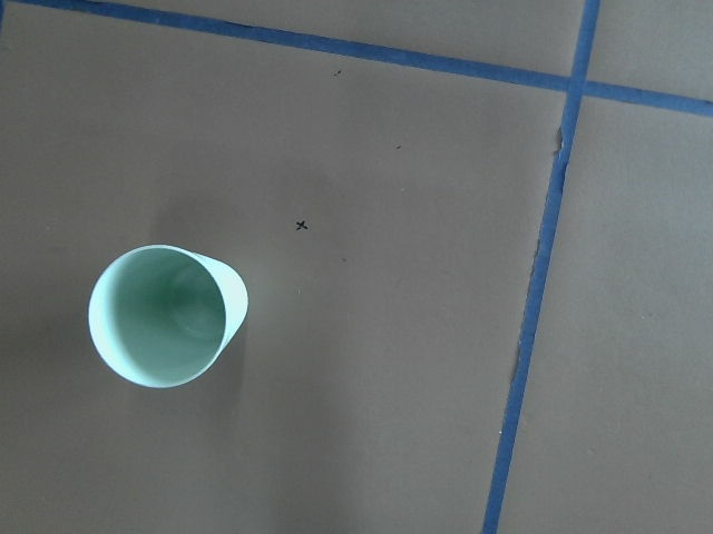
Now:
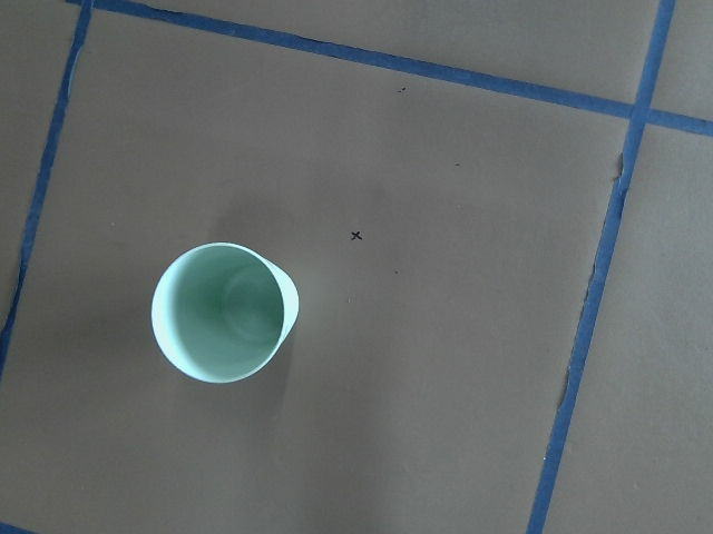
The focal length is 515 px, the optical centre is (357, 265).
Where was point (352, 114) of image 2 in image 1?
[289, 100]
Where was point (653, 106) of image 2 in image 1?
[588, 77]
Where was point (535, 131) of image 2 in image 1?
[474, 109]
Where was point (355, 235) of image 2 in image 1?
[301, 225]
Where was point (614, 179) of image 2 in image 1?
[554, 153]
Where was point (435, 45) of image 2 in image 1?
[368, 24]
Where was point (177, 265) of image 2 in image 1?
[113, 269]
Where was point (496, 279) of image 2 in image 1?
[444, 260]
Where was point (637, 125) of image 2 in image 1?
[574, 97]
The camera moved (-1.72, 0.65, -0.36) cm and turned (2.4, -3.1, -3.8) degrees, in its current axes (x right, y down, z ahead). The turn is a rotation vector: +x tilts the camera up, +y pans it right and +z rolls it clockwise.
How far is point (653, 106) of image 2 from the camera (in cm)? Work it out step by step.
Same point in image 1: (588, 77)
Lens distortion: small
With the camera's turn undone = (588, 77) rotated by (-2.4, 3.1, 3.8) degrees = (630, 113)
Parallax in x = 630 − 653 = -23 px
Pixels from centre = 630 − 357 = 273 px
Depth = (focal length × move right − pixels from centre × move ahead) ÷ parallax = (515 × (-1.72) − 273 × (-0.36)) ÷ (-23) = (-885.8 − (-98.28)) ÷ (-23) = -787.52 ÷ (-23) = 34.2 cm
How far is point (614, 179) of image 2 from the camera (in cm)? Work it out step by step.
Same point in image 1: (554, 153)
Lens distortion: small
With the camera's turn undone = (554, 153) rotated by (-2.4, 3.1, 3.8) degrees = (591, 187)
Parallax in x = 591 − 614 = -23 px
Pixels from centre = 591 − 357 = 234 px
Depth = (focal length × move right − pixels from centre × move ahead) ÷ parallax = (515 × (-1.72) − 234 × (-0.36)) ÷ (-23) = (-885.8 − (-84.24)) ÷ (-23) = -801.56 ÷ (-23) = 34.9 cm
